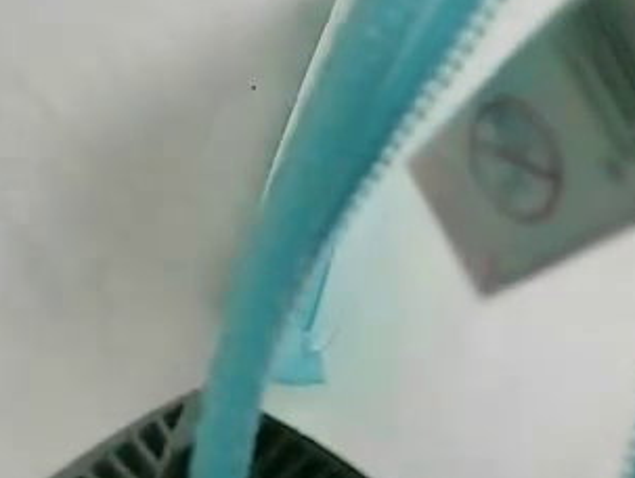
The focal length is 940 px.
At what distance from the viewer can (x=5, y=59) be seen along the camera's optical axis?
0.884 feet

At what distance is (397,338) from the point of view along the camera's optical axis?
10.95 inches

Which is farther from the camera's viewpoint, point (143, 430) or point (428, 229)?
point (428, 229)

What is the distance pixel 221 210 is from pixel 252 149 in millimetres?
20

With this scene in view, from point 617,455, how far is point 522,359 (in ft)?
0.128

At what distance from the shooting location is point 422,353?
0.279m

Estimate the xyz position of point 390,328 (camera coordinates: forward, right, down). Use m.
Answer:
(0.278, 0.021, 0.026)

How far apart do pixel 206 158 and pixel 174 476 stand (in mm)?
165

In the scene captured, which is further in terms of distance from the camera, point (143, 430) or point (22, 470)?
point (22, 470)

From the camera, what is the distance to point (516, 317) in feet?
0.912

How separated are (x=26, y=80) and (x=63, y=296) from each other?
64mm

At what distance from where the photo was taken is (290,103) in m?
0.271

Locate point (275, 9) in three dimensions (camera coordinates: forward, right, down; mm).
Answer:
(269, -12, -65)

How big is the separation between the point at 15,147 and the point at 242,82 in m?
0.069

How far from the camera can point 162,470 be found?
116 millimetres

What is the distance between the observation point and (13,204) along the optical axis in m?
0.273

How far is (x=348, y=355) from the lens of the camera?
278mm

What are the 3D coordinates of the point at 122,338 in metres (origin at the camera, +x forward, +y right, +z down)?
(0.277, -0.058, 0.029)

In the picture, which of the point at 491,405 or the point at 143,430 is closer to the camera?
the point at 143,430

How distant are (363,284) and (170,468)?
16.4cm

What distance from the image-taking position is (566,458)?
0.923 feet
